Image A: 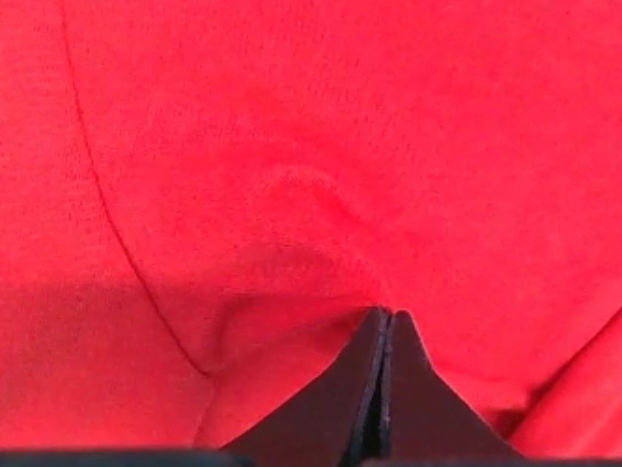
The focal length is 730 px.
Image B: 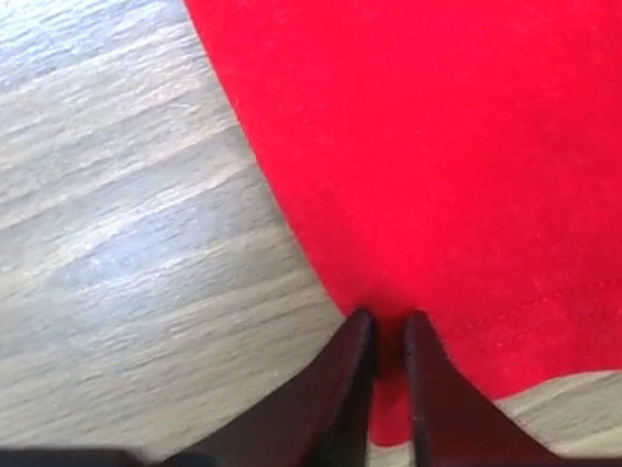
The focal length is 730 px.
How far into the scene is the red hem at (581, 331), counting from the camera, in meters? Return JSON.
{"result_m": 0.146}
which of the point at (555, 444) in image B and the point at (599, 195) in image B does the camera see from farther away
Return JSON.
{"result": "point at (555, 444) in image B"}
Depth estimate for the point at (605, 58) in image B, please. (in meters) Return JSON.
{"result_m": 0.127}
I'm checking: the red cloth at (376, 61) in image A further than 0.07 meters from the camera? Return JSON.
{"result": true}
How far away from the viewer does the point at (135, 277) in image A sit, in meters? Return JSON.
{"result_m": 0.158}
